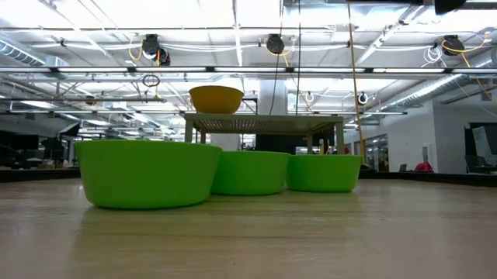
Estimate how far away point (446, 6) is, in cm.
18.7
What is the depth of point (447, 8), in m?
0.189
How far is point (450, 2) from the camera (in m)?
0.184
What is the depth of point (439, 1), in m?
0.186
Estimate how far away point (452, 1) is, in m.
0.183
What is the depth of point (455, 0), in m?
0.182
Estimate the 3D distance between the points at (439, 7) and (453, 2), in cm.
0.8
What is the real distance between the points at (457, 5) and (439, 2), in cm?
1.2
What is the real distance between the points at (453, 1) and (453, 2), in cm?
0.1
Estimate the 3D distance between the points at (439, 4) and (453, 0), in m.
0.008
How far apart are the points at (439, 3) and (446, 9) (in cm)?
0.9
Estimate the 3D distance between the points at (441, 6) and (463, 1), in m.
0.013
